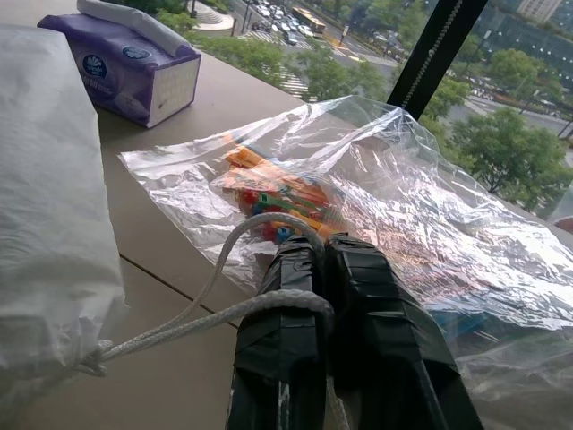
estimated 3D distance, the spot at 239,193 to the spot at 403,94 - 50 centimetres.
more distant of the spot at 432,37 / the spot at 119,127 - The spot at 432,37.
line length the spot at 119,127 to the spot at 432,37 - 53 centimetres.
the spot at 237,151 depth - 29 centimetres.
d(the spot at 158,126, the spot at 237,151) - 11 centimetres.
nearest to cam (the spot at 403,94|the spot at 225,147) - The spot at 225,147.
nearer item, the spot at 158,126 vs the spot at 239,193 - The spot at 239,193.
